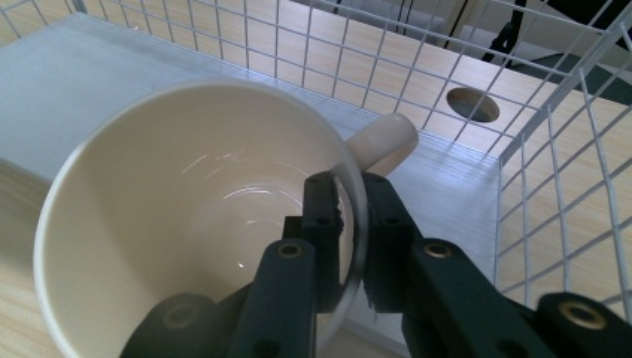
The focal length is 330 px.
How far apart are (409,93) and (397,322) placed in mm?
211

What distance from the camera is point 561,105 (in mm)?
314

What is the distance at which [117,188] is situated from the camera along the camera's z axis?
5.16 inches

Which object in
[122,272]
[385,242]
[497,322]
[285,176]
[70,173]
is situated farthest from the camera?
[285,176]

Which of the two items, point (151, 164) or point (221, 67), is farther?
point (221, 67)

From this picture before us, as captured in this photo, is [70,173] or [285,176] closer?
[70,173]

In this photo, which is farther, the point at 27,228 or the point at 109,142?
the point at 27,228

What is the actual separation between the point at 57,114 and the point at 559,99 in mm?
324

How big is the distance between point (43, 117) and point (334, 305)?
245 millimetres

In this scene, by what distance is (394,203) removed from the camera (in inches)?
3.45

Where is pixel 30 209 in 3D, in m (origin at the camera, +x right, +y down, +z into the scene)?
(-0.170, 0.019, 0.192)

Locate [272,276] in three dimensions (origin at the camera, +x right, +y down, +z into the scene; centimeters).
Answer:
(-0.8, 1.9, 6.3)

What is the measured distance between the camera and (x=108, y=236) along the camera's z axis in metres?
0.124

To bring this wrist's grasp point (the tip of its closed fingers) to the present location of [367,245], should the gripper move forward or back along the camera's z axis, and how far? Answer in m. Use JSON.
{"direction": "back", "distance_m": 0.027}

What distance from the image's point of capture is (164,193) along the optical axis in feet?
0.528

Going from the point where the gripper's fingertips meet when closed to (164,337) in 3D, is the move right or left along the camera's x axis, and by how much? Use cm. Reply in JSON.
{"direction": "left", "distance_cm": 3.4}

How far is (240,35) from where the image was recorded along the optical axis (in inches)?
12.95

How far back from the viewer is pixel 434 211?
0.204 metres

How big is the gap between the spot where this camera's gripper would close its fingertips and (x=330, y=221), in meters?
0.033

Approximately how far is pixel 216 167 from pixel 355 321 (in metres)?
0.105

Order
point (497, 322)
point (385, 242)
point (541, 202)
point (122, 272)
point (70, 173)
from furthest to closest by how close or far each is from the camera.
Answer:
1. point (541, 202)
2. point (122, 272)
3. point (70, 173)
4. point (385, 242)
5. point (497, 322)

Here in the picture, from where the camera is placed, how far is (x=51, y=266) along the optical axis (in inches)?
3.61

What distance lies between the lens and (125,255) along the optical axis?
132mm

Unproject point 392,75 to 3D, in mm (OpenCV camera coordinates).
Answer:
(75, -100, 315)

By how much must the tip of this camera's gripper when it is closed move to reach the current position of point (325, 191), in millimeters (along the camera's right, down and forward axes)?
(-6, -3, -17)

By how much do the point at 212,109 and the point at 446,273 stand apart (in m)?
0.116

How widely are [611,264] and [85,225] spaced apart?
29.5cm
